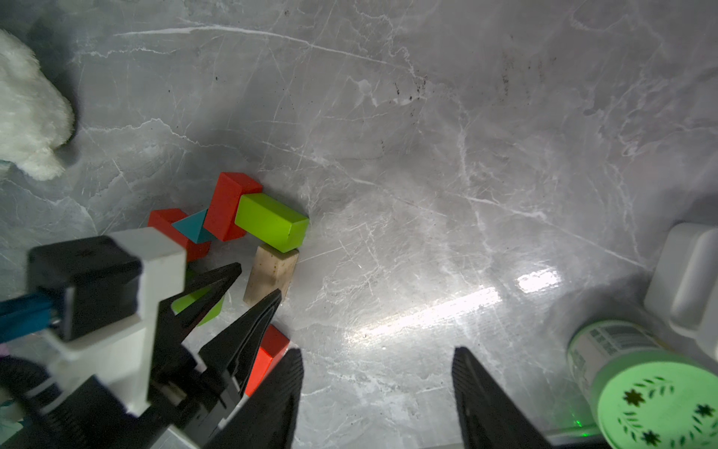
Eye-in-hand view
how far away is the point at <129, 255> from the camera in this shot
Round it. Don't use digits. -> Twelve centimetres.
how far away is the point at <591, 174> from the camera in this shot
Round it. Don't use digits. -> Eighteen centimetres.
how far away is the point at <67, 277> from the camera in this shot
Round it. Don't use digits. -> Ten centimetres.
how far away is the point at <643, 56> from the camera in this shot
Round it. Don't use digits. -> Seventeen centimetres.
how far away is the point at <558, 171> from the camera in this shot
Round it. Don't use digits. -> Nineteen centimetres.
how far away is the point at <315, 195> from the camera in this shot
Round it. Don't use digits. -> Twenty-five centimetres.
